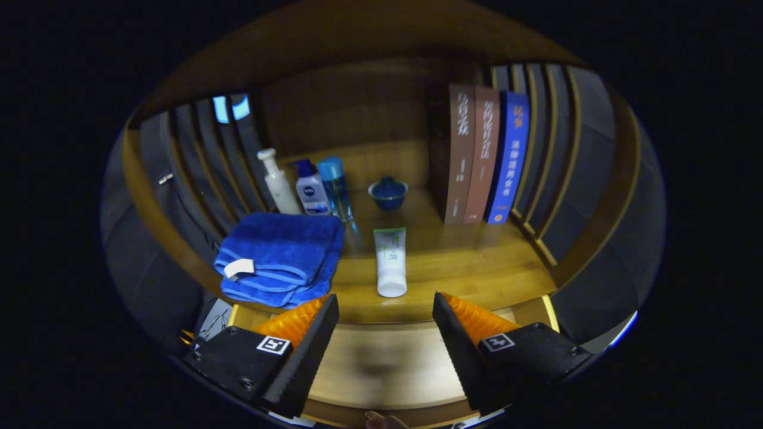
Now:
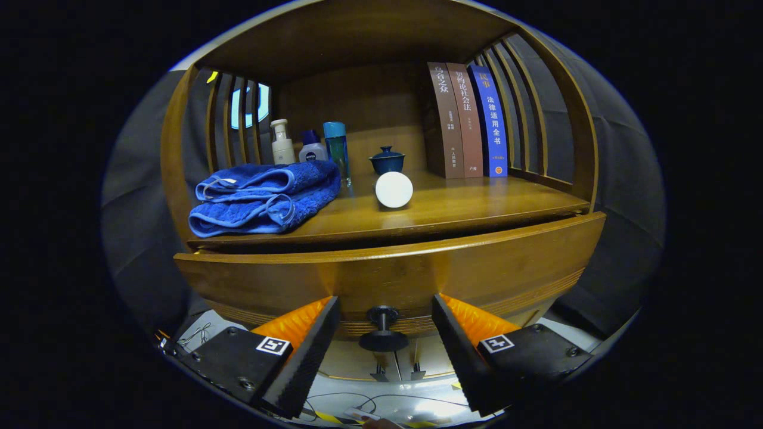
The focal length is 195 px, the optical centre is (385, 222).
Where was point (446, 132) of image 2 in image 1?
[454, 183]
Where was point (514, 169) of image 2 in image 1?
[515, 215]
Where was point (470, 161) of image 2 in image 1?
[472, 210]
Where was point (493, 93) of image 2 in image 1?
[523, 134]
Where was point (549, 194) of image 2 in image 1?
[529, 273]
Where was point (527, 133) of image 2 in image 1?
[541, 190]
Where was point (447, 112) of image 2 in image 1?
[460, 161]
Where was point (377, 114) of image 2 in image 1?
[378, 127]
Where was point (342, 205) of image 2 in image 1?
[349, 275]
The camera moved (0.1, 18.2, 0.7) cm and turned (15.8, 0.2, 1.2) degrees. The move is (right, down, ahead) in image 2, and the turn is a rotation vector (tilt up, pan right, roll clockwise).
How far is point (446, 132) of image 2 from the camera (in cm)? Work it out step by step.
Same point in image 1: (454, 183)
Lens distortion: too large to triangulate
Depth by eye ~ 28.4 cm
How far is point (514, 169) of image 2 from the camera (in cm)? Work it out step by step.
Same point in image 1: (515, 215)
Lens distortion: too large to triangulate
Depth by eye ~ 30.1 cm
